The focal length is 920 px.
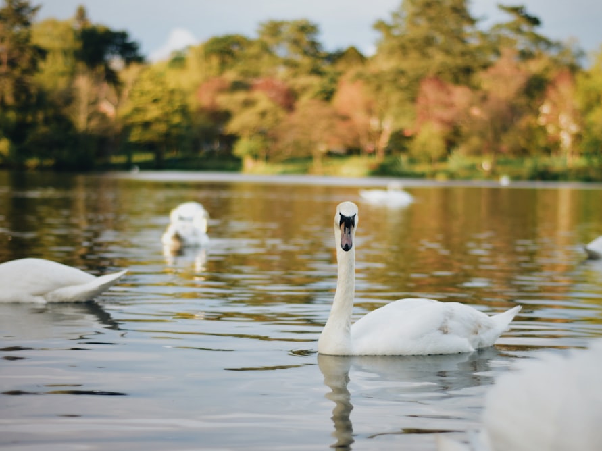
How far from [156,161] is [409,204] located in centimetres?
4784

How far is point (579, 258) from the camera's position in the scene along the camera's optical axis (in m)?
14.0

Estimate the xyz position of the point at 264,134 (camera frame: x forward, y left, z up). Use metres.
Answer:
(72.26, 2.87, 7.19)

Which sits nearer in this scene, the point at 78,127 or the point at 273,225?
the point at 273,225

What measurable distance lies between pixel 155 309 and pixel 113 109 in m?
70.1

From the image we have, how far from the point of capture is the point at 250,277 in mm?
11120

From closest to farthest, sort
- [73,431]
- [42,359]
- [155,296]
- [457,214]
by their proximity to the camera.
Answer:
[73,431]
[42,359]
[155,296]
[457,214]

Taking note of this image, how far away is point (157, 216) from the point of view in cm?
2189

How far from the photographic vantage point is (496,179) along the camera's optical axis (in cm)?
5622

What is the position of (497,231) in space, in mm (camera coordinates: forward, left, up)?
(19168, -4102, -120)

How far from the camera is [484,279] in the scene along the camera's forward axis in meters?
11.3

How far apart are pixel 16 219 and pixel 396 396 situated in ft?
51.0

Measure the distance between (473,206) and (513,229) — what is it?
9.03m

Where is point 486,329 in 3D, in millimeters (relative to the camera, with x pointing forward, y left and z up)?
(6677, -1345, -754)

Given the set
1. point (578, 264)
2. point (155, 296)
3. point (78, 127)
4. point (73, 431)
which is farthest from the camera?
point (78, 127)

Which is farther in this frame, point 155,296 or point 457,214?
point 457,214

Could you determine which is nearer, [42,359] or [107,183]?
[42,359]

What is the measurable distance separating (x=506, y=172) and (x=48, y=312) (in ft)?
169

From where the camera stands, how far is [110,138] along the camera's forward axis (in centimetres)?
7345

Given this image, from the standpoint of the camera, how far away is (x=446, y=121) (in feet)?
205

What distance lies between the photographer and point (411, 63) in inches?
2641

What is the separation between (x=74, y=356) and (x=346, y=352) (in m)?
1.88

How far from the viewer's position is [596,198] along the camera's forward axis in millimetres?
34479
